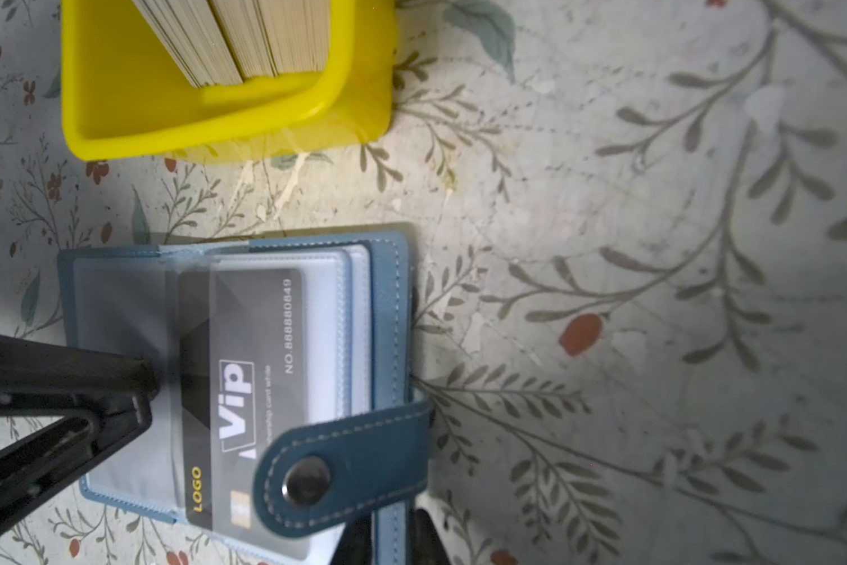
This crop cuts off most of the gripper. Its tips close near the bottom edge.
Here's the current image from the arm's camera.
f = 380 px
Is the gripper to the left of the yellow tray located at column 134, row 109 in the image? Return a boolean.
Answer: false
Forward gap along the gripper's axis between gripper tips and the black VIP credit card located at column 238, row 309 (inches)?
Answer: About 1.6 in along the axis.
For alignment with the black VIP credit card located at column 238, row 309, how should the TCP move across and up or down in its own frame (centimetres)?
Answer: It's 4.7 cm to the left and 3.9 cm up.
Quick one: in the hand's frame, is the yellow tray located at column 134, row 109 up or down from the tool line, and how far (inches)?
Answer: The TCP, moving up or down in the tool frame to center on the yellow tray located at column 134, row 109, needs to go 3.5 in up.
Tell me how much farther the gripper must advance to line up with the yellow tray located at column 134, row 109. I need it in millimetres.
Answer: The yellow tray located at column 134, row 109: 68 mm.
